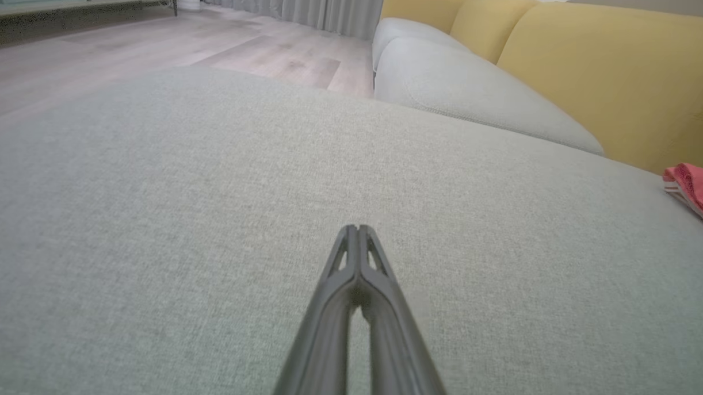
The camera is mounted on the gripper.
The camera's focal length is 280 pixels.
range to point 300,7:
329 cm
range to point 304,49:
235 cm
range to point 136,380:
12 cm
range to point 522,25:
135 cm
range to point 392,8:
255 cm
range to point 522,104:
73 cm
